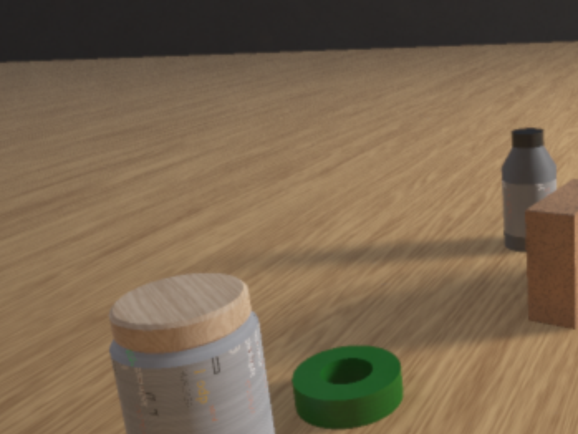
(1) How far does pixel (x=544, y=302) lie from the point of view of this shot?
Solution: ~49.9 cm
(2) How far does pixel (x=207, y=356) lie from the point of view of this shot?
Solution: ~35.7 cm
(3) How far does the box near (x=570, y=252) lie from the point of view of this shot?
Solution: ~47.4 cm
(4) How far does the jar near (x=192, y=386) lie from the point of view of this shot?
Solution: ~35.8 cm
(5) How far does pixel (x=229, y=342) lie from the point of view of this shot?
Solution: ~36.5 cm
(6) How far does pixel (x=161, y=352) lie from the point of view of this shot?
Solution: ~35.7 cm
